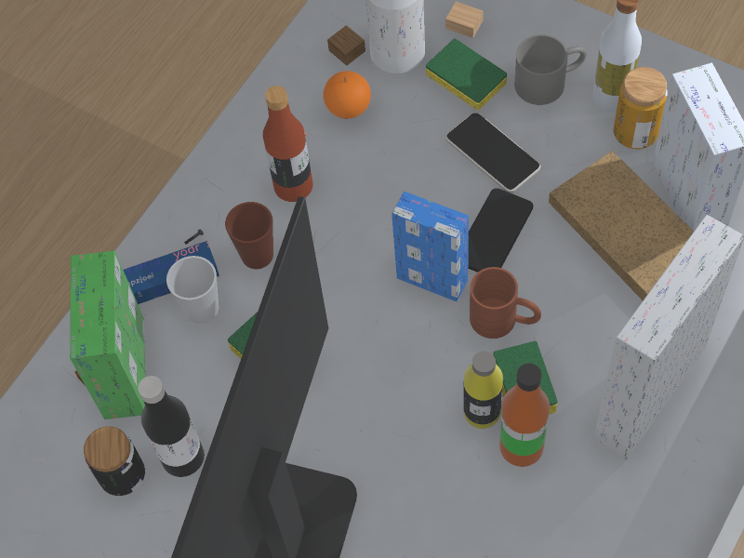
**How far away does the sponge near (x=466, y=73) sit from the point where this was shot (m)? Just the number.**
2.17

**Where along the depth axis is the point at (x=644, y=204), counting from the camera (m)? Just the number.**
2.03

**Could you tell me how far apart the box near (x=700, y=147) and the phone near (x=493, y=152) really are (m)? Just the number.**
0.35

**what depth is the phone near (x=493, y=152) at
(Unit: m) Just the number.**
2.12

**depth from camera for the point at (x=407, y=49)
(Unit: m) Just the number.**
2.16

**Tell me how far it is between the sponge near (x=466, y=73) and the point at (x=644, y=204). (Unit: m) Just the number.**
0.35

